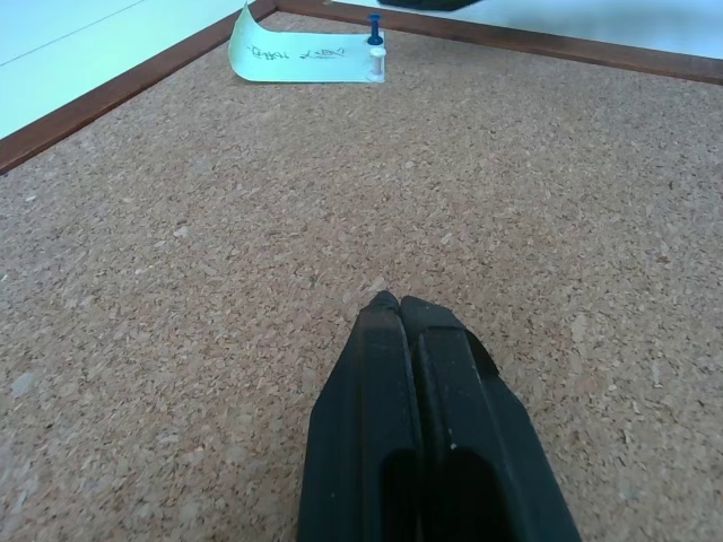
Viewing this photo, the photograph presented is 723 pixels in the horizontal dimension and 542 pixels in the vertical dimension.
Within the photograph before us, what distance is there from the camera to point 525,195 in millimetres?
139

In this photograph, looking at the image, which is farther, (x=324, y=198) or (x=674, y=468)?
(x=324, y=198)

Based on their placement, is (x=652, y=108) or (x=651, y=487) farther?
(x=652, y=108)

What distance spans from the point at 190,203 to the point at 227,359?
0.06 meters

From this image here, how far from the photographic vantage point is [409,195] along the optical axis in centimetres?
14.1

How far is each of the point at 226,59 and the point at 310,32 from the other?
0.154 ft

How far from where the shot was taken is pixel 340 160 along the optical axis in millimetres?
154

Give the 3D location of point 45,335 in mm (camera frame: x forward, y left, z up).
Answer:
(110, 79, -16)

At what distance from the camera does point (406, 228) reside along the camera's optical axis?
131 mm

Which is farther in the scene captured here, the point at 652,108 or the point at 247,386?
the point at 652,108

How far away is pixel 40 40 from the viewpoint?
252 mm

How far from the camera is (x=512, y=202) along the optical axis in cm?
13.7

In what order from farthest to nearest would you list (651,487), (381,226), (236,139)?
(236,139), (381,226), (651,487)

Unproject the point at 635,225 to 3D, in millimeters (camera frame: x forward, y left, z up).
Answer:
(129, -80, 14)

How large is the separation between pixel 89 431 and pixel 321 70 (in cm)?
16.7

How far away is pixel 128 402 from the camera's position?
0.10m

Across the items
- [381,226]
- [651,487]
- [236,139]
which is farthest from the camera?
[236,139]

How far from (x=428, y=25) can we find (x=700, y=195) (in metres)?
0.15

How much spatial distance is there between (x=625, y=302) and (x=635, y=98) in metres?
0.11

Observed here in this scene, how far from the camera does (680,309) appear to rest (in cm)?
11.0

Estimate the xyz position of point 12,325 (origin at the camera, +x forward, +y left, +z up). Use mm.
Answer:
(112, 89, -13)

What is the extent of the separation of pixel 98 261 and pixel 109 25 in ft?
0.71

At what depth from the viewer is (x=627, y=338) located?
0.11m
